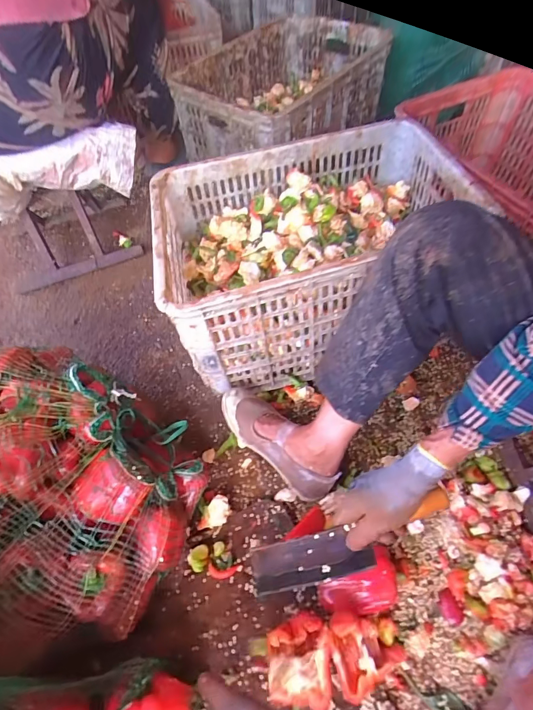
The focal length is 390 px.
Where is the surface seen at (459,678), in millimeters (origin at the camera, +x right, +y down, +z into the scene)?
(264, 442, 535)

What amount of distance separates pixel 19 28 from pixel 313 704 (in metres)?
0.981

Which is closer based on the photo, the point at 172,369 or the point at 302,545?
the point at 302,545

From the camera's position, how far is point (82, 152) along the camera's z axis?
763mm

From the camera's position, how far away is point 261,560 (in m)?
0.489

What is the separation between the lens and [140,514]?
1.816ft

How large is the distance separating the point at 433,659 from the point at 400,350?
0.438 metres

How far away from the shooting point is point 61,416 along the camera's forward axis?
1.818 feet

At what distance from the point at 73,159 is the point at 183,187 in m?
0.223

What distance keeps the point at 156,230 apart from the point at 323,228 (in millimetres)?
323

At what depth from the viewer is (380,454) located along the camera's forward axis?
0.706 meters

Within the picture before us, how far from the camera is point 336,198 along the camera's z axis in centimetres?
77.7

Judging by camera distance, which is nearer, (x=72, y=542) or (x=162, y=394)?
(x=72, y=542)

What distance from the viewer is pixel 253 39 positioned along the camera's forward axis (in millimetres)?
1145

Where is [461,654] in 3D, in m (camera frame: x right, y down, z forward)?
(0.272, 0.419, 0.547)

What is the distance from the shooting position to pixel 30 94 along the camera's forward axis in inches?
24.55

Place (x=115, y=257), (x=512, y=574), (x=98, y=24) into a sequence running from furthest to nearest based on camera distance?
(x=115, y=257), (x=98, y=24), (x=512, y=574)

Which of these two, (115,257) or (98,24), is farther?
(115,257)

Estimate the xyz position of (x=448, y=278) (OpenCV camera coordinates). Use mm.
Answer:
(208, -88, 448)

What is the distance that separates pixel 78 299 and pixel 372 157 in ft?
2.484

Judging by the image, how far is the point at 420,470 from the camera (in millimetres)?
439

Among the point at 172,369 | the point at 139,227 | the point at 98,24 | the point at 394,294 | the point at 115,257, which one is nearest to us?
the point at 394,294

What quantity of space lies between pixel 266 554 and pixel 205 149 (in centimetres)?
102.8
